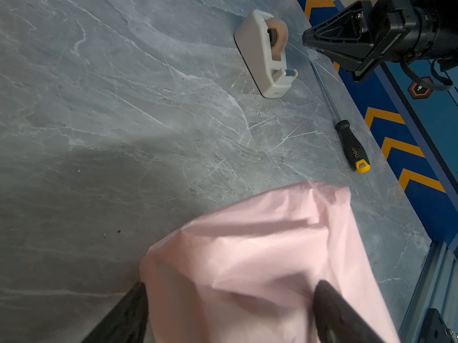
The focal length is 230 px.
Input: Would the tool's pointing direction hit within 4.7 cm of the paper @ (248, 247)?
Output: Yes
